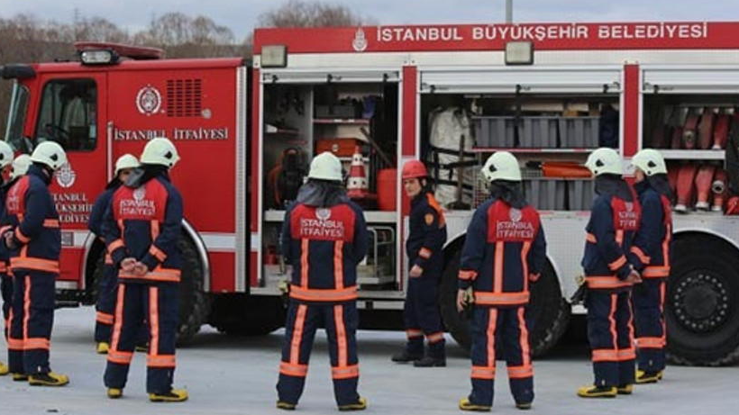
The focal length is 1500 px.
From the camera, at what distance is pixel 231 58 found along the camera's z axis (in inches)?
561

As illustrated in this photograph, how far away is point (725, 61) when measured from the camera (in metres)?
12.9

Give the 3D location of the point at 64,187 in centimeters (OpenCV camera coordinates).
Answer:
(-293, -19, 1445)

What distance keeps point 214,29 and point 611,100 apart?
4905 centimetres

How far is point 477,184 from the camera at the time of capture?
1358 centimetres

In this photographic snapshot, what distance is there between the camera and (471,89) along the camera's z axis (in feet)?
44.1

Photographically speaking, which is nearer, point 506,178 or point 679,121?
point 506,178

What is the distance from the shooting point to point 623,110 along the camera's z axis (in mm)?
13059

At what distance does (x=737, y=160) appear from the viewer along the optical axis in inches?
510

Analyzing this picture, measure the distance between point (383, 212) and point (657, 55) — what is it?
2795mm

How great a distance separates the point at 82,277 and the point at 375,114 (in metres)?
3.18

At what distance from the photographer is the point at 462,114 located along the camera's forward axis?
13.7m

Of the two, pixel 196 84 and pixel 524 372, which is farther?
pixel 196 84

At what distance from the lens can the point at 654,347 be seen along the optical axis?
11.9m

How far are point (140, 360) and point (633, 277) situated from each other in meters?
4.54

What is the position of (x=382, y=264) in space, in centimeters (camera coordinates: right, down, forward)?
(12, 52, 1363)

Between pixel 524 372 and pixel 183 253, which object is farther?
pixel 183 253

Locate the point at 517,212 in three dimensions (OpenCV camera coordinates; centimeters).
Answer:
(103, 4, 1040)

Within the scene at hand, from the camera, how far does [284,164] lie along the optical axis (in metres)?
14.1

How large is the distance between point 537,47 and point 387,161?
1740 mm

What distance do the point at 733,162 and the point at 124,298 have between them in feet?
17.9
